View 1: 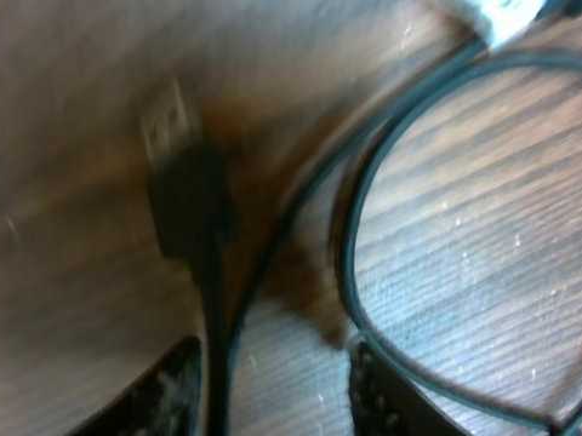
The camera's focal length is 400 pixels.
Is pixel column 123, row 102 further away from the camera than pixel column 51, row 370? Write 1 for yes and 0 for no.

0

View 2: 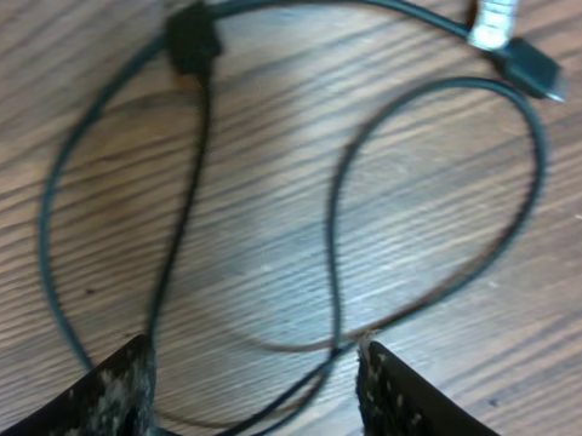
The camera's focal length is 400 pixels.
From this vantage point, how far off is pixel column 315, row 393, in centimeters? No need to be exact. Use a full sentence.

In this image, the depth of pixel column 315, row 393 is roughly 19 centimetres.

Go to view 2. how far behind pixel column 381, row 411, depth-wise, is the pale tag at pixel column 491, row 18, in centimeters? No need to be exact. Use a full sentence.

The front-to-back separation from pixel column 381, row 411 back to the pale tag at pixel column 491, row 18 is 5 centimetres.

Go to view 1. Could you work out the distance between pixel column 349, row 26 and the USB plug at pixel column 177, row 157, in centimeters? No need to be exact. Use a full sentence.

distance from pixel column 349, row 26 to the USB plug at pixel column 177, row 157 is roughly 4 centimetres

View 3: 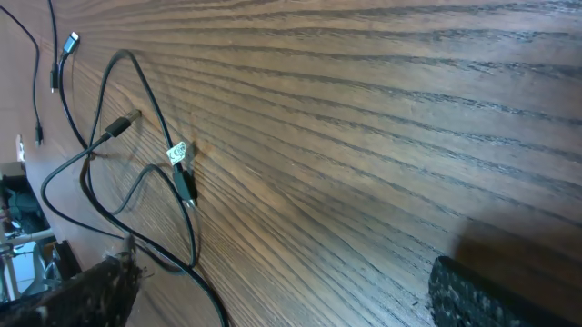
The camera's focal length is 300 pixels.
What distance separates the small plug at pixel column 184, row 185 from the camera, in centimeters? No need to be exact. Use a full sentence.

The z-distance from the camera to the small plug at pixel column 184, row 185 is 21 centimetres.

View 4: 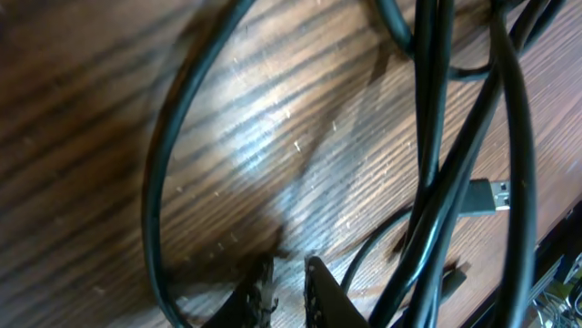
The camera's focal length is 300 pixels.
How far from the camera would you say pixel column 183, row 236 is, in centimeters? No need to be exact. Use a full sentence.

Pixel column 183, row 236 is at a depth of 7 centimetres.

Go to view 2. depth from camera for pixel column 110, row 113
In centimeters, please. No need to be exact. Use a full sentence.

From where the picture was taken, pixel column 110, row 113 is about 13 centimetres away.

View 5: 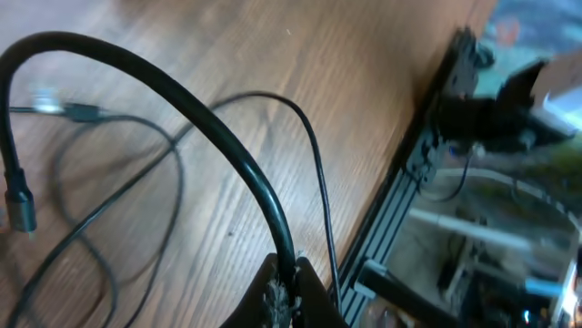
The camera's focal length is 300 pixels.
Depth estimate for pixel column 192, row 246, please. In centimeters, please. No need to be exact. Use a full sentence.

In this image, the depth of pixel column 192, row 246 is roughly 28 centimetres.

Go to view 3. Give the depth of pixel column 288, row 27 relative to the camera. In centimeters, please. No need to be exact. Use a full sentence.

Pixel column 288, row 27 has a depth from the camera of 14 centimetres.

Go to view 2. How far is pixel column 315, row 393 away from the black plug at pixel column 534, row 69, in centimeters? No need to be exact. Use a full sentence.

A string stretched from pixel column 315, row 393 to the black plug at pixel column 534, row 69 would measure 16 centimetres.

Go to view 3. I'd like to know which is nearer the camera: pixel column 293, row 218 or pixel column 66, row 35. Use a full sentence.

Between pixel column 66, row 35 and pixel column 293, row 218, the nearer to the camera turns out to be pixel column 293, row 218.

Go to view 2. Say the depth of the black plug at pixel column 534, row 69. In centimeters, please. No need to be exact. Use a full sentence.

The black plug at pixel column 534, row 69 sits 14 centimetres from the camera.

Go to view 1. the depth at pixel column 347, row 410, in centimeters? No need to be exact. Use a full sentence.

The camera depth at pixel column 347, row 410 is 11 centimetres.

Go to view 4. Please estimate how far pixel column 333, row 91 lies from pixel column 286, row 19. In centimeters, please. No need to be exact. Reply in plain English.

Straight-line distance, pixel column 333, row 91 to pixel column 286, row 19: 2 centimetres.

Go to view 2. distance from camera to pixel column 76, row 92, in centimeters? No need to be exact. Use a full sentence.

The camera depth at pixel column 76, row 92 is 13 centimetres.

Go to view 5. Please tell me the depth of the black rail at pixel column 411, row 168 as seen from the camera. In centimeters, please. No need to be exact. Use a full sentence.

Looking through the camera, the black rail at pixel column 411, row 168 is about 41 centimetres away.

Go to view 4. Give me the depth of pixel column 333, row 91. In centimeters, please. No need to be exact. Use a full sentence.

Relative to the camera, pixel column 333, row 91 sits at a depth of 8 centimetres.

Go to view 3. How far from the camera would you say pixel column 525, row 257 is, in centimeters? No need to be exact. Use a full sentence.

Looking through the camera, pixel column 525, row 257 is about 9 centimetres away.

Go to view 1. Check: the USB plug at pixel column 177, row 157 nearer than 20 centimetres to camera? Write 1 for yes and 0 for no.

1

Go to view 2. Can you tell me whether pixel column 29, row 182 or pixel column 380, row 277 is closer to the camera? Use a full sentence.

Depth-wise, of pixel column 29, row 182 and pixel column 380, row 277, the nearer is pixel column 29, row 182.

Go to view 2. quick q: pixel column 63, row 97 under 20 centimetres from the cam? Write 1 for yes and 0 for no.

1

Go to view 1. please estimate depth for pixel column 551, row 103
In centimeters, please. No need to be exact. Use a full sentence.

Along the camera's viewing axis, pixel column 551, row 103 is 9 centimetres out.

